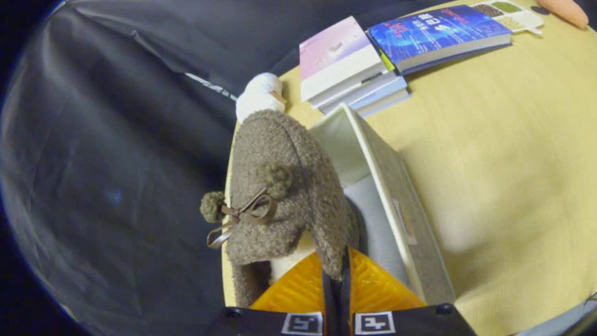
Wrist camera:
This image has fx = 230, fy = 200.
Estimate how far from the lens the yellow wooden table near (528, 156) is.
approx. 19.2 cm
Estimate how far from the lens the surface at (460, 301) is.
approx. 19.5 cm
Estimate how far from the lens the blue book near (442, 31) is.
approx. 29.2 cm
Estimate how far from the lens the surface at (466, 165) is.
approx. 26.2 cm
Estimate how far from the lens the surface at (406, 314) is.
approx. 6.1 cm
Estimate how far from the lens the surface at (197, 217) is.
approx. 74.2 cm
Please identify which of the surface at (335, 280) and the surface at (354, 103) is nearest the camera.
the surface at (335, 280)
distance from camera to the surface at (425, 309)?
approx. 6.1 cm
